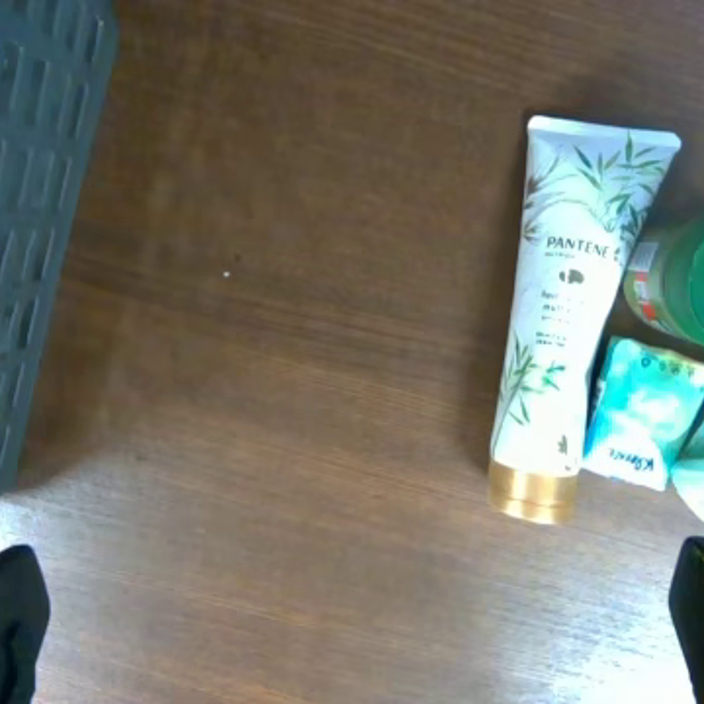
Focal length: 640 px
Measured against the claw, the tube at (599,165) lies right.
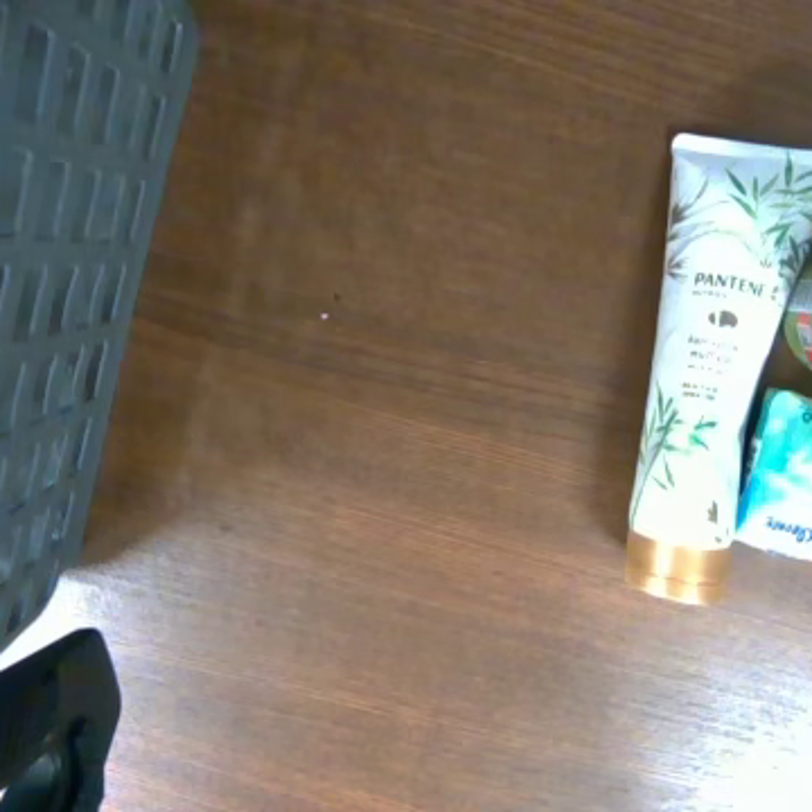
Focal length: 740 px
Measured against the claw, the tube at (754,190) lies right.
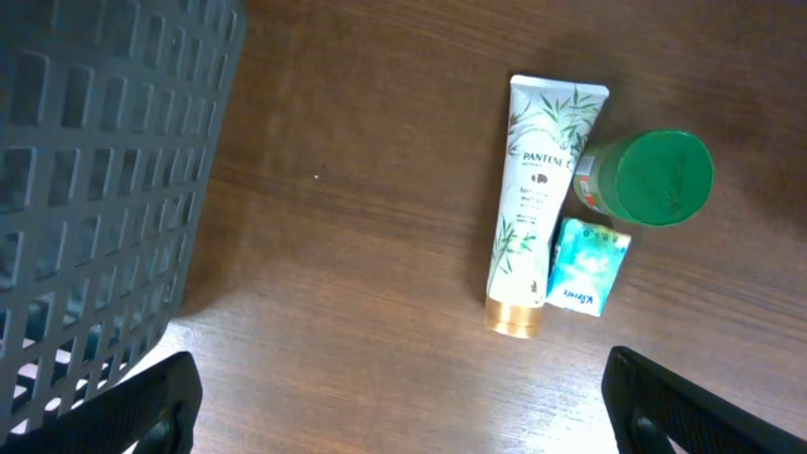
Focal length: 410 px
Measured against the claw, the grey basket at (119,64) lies left.
